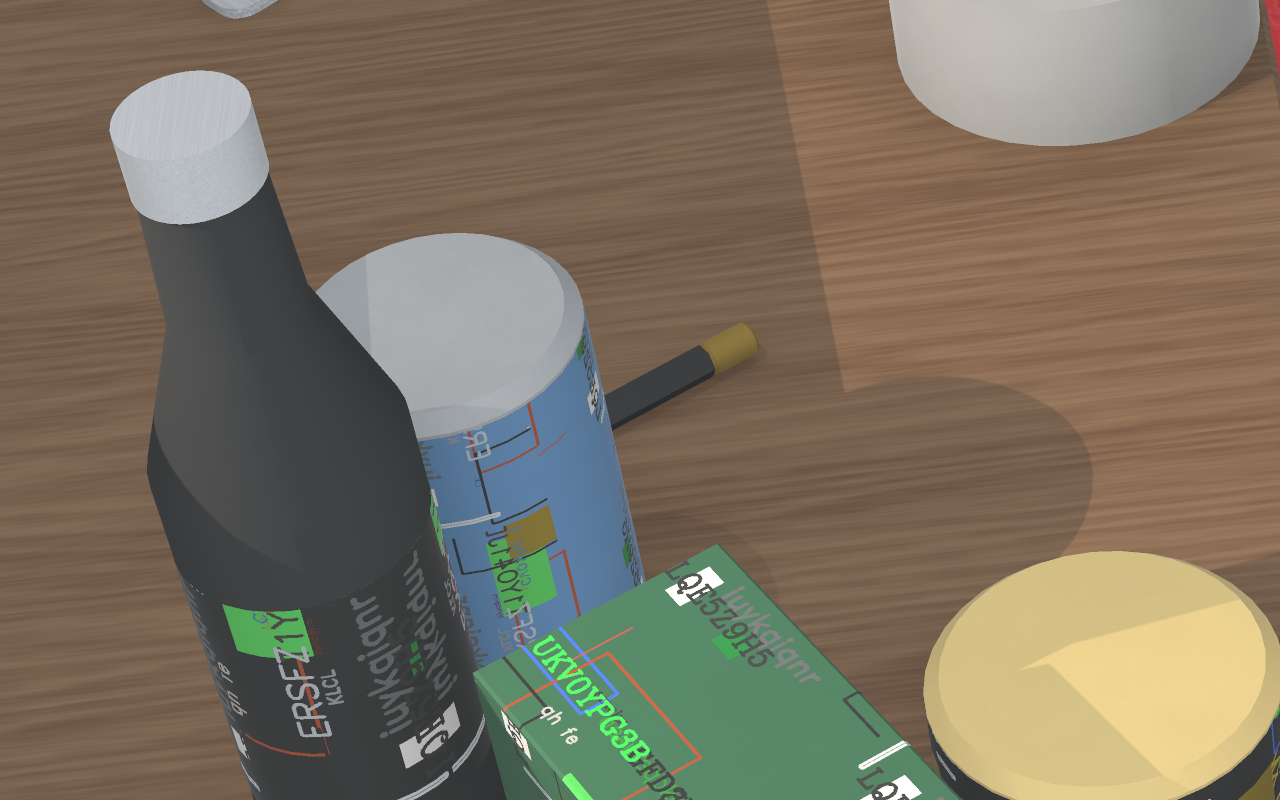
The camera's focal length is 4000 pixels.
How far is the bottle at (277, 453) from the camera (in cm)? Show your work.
True size ~ 5.9 cm
Endpoints: (151, 488), (410, 417)
Apparent size = sqrt((410 - 151)**2 + (488 - 417)**2) = 269 px
Distance from the camera = focal length * true size / apparent size = 4000 * 5.9 / 269 = 87.7 cm
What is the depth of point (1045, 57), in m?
1.125
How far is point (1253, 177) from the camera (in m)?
1.121
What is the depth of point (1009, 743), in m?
0.928
